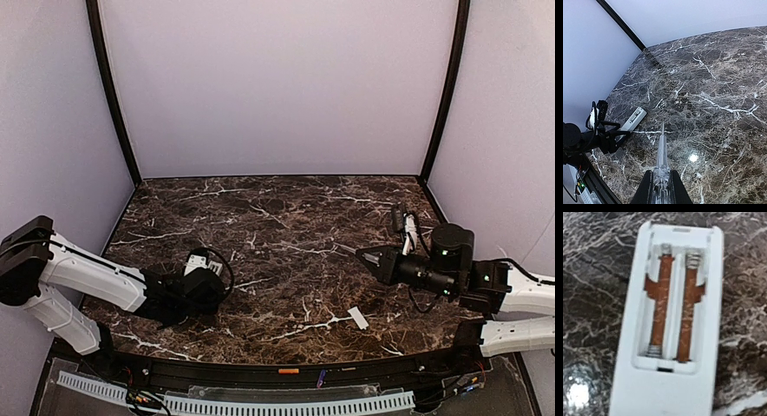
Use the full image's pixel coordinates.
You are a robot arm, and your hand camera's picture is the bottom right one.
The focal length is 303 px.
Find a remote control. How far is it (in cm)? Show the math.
Location: (661, 415)
Edges: (616, 359), (715, 372)
Apparent size = sqrt((715 - 616)**2 + (372 - 359)**2) = 100 px
Real size ~ 3.5 cm
Depth = focal length * real size / apparent size = 303 * 3.5 / 100 = 10.6 cm
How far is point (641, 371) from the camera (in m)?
0.10
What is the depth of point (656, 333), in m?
0.11
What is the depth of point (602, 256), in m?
0.15
